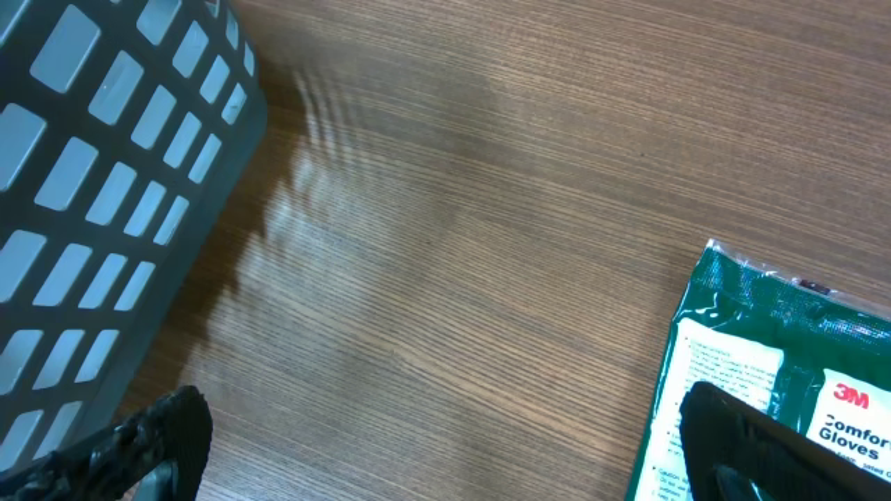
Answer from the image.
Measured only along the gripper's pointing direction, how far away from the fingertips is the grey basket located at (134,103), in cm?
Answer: 11.8cm
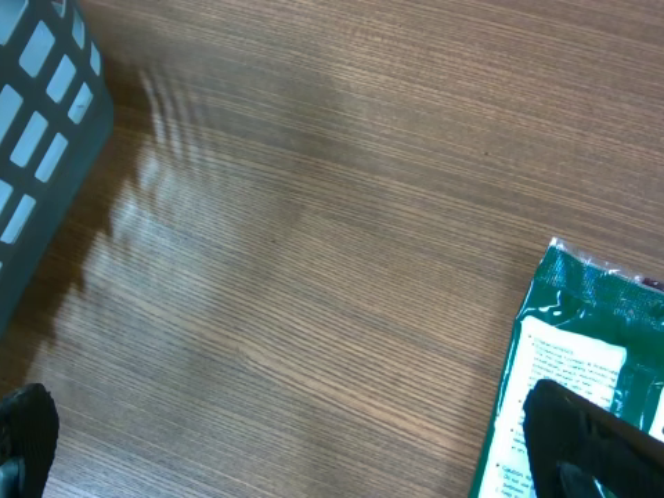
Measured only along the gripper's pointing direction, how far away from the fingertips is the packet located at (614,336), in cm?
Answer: 12.0cm
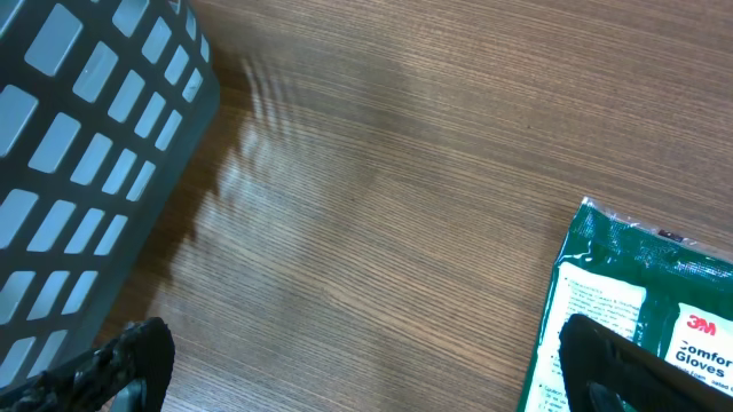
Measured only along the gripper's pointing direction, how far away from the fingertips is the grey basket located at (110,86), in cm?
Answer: 11.7cm
